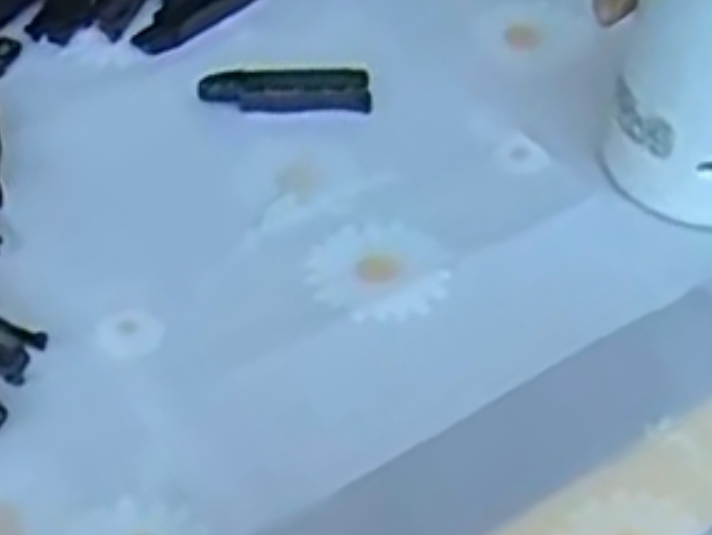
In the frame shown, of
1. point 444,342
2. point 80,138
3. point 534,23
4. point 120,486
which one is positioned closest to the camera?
point 120,486

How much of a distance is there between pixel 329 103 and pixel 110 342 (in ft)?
0.460

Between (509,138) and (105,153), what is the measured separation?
0.147 m

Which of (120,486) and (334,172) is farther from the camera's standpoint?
(334,172)

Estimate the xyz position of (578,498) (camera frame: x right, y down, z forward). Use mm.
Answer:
(64, 67, 436)

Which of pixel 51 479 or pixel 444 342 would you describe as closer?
pixel 51 479

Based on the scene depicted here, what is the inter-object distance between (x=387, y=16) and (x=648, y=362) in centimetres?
19.6

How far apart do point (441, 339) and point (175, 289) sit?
0.292ft

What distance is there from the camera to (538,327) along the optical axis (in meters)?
0.487

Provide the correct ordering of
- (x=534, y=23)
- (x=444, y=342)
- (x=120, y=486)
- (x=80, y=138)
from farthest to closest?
(x=534, y=23) > (x=80, y=138) > (x=444, y=342) > (x=120, y=486)

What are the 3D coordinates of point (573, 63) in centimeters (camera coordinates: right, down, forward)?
(8.4, -7.9, 58.2)

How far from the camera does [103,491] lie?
0.432 meters

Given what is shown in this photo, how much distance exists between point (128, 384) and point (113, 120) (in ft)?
0.405

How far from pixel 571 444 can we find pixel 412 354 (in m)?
0.060

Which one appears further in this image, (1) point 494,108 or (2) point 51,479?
(1) point 494,108

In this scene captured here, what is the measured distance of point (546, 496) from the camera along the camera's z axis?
435 mm

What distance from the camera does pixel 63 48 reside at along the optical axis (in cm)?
58.2

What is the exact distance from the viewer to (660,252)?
20.36 inches

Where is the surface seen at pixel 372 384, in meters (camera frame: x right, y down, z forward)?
(0.005, 0.037, 0.469)

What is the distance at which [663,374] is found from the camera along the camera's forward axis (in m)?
0.472

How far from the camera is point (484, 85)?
57.2cm

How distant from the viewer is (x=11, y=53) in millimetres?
574

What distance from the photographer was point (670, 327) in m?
0.486
